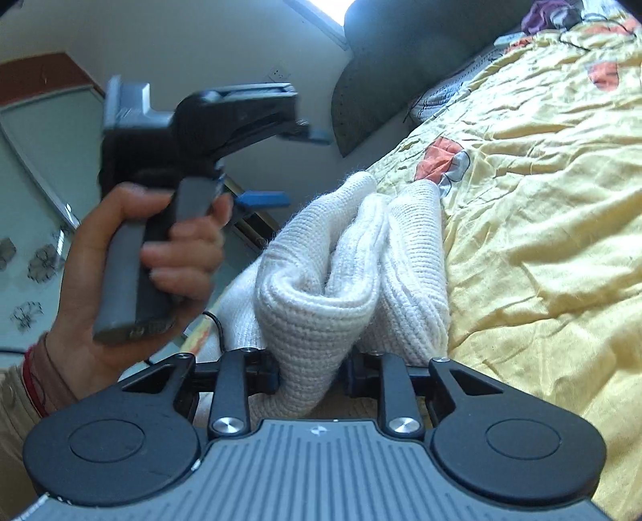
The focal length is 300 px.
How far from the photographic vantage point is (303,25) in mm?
1130

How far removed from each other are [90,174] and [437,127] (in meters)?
1.513

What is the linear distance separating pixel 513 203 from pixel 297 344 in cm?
17.9

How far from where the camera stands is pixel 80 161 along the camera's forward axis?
1.097 metres

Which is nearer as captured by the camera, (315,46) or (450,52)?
(450,52)

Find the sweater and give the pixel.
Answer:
(361, 257)

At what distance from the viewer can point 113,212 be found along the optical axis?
140 millimetres

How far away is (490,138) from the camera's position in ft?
0.902

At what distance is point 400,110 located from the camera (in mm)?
1250

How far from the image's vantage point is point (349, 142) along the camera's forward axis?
1.388 m

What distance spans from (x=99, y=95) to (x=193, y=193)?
215.5 centimetres

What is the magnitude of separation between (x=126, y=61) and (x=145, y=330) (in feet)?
6.991

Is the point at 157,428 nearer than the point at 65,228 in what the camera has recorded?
Yes

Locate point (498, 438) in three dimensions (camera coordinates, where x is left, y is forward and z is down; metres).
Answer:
(-0.038, 0.046, 0.036)

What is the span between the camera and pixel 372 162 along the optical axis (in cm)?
141.7

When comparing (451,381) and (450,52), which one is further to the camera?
(450,52)

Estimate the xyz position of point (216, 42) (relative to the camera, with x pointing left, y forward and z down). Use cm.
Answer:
(54.4, 122.1, -122.8)

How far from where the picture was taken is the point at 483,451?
0.044 m
